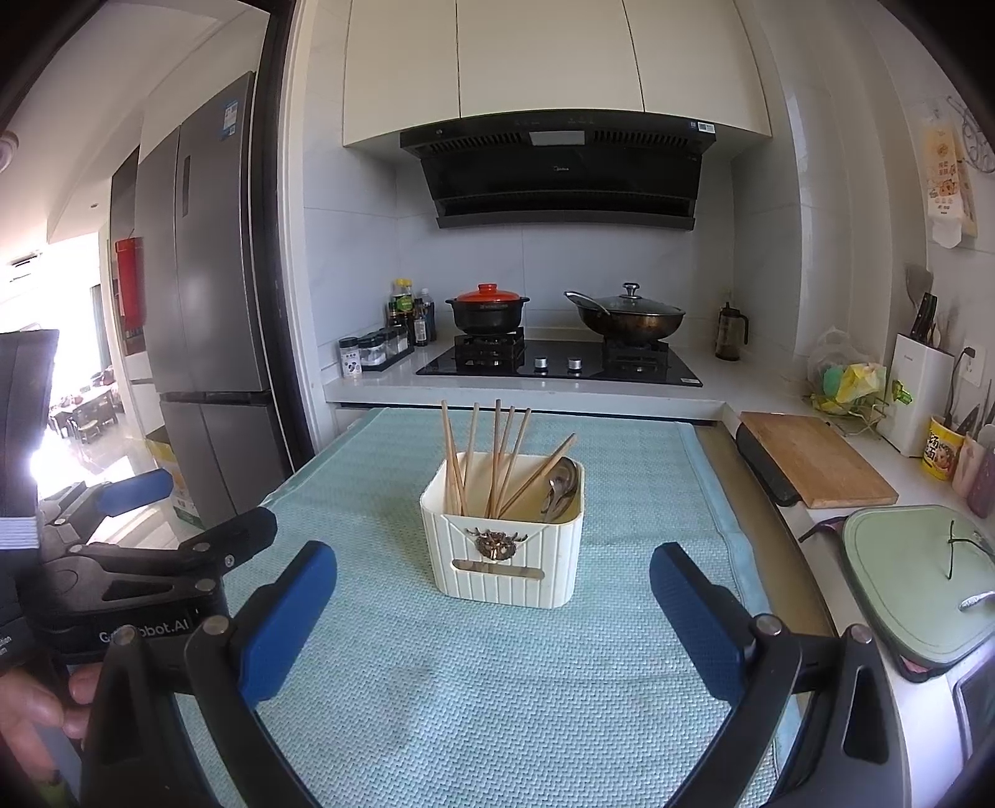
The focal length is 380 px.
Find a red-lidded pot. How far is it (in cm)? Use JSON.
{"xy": [485, 312], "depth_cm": 105.2}
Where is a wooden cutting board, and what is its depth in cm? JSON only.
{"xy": [789, 436], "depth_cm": 54.1}
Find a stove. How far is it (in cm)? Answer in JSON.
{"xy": [505, 355], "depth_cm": 108.9}
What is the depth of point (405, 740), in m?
0.243
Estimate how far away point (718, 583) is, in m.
0.384
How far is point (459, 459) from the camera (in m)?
0.465
